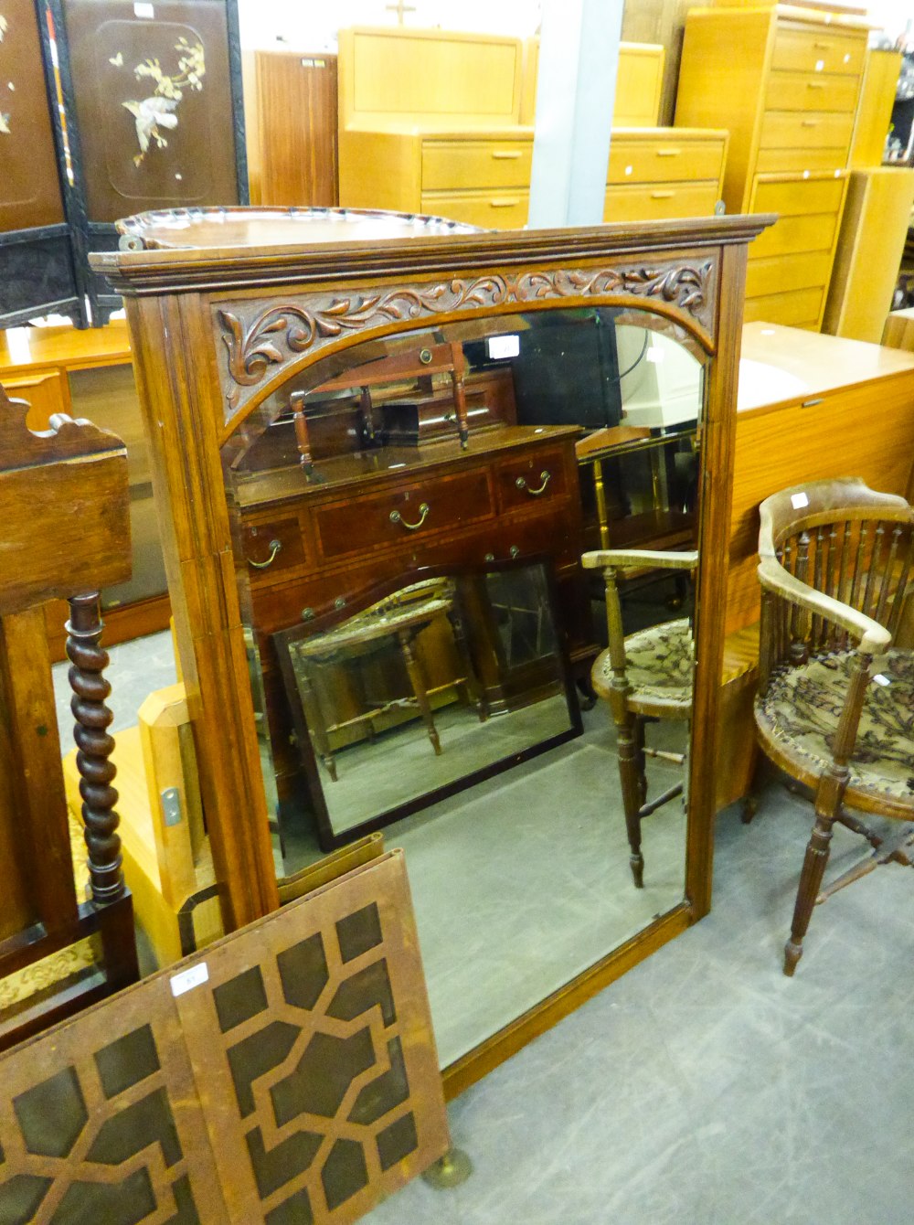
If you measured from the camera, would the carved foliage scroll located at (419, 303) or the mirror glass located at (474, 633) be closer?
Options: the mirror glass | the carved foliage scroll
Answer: the carved foliage scroll
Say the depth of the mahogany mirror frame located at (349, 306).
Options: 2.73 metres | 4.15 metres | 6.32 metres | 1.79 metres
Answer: 1.79 metres
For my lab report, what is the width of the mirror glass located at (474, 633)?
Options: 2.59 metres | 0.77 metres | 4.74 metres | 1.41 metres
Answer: 0.77 metres
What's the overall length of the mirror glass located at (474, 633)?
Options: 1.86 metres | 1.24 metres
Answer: 1.24 metres
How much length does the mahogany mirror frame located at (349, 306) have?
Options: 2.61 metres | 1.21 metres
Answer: 1.21 metres
